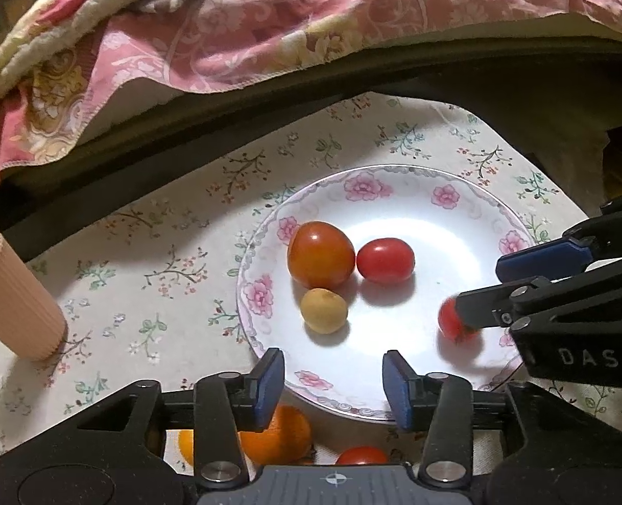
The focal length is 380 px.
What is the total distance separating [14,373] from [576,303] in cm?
36.7

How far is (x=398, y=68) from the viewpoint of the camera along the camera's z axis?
0.333 m

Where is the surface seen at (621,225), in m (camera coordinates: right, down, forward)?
(0.128, -0.013, 0.120)

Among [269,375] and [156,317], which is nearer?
[269,375]

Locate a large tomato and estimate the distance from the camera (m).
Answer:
(320,255), 0.219 m

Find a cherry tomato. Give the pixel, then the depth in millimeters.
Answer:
[385, 260], 218 millimeters

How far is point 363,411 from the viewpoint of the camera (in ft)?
0.536

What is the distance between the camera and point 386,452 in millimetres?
177

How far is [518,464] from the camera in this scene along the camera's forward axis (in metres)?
0.052

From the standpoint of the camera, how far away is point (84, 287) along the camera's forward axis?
28.8cm

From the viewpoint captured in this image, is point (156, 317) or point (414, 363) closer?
point (414, 363)

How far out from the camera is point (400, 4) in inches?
11.26

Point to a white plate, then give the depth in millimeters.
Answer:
[444,237], 251 millimeters

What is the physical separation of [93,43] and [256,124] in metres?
0.164

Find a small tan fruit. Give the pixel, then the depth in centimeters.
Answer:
(324,311), 21.1 centimeters

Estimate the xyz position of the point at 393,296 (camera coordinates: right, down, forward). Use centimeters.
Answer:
(5.1, 2.7, 23.2)

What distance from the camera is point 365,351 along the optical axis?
21.2 centimetres

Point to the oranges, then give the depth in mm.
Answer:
(281, 436), 165 mm

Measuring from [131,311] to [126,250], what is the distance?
0.226 feet

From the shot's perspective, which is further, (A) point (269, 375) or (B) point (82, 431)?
(A) point (269, 375)

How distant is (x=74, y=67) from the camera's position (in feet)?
0.804

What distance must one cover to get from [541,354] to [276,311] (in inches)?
6.23
